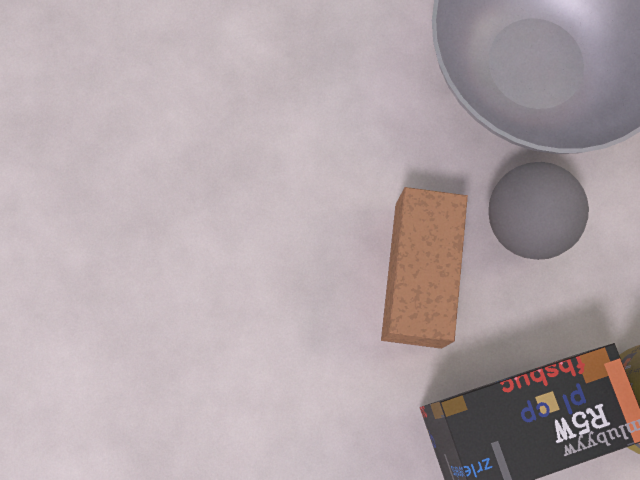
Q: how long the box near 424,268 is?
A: 10.4 cm.
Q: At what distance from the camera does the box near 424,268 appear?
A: 61.0 cm.
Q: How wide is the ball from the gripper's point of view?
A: 6.4 cm.
